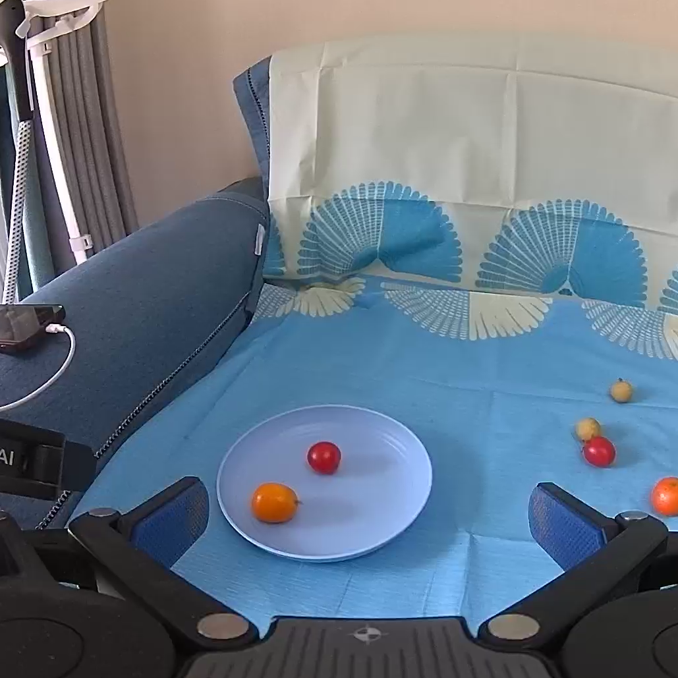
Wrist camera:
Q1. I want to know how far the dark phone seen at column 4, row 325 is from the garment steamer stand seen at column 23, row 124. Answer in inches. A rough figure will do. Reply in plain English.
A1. The straight-line distance between the dark phone seen at column 4, row 325 and the garment steamer stand seen at column 23, row 124 is 20 inches.

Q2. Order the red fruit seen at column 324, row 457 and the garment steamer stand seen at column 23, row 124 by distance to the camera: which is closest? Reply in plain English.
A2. Of the red fruit seen at column 324, row 457 and the garment steamer stand seen at column 23, row 124, the shallower in depth is the red fruit.

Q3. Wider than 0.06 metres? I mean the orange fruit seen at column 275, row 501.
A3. No

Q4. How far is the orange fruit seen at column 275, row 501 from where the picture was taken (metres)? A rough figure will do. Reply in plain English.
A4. The estimated depth of the orange fruit seen at column 275, row 501 from the camera is 0.40 metres.

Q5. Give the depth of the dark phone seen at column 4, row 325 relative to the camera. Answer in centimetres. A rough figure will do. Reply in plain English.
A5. From where the picture was taken, the dark phone seen at column 4, row 325 is about 40 centimetres away.

